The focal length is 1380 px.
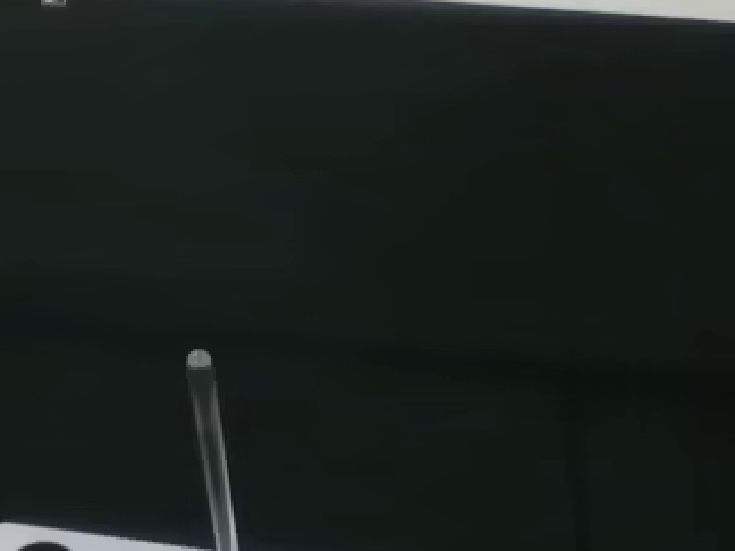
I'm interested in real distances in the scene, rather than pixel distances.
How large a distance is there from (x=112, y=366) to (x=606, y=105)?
38.6 centimetres

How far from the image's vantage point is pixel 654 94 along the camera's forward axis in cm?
94.3

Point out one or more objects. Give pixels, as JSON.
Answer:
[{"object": "thin glass rod", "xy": [216, 484]}]

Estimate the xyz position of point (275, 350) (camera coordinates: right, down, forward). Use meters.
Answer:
(-0.050, 0.041, 0.759)

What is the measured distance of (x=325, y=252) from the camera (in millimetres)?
814

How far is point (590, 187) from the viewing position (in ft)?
2.872

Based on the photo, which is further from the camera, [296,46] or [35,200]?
[296,46]

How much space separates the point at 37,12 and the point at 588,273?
1.380 feet

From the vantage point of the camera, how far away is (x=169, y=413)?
72.3 centimetres

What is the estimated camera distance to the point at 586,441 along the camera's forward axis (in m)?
0.737

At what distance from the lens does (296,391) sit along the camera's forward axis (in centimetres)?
74.1

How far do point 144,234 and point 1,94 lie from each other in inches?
6.36

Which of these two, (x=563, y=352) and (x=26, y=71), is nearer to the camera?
(x=563, y=352)

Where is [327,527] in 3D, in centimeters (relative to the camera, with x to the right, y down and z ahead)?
(-2.0, 12.5, 68.5)

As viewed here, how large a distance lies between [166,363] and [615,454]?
0.792ft

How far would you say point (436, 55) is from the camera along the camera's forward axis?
37.60 inches

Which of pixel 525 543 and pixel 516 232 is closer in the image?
pixel 525 543

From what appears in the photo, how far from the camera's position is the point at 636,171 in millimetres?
889
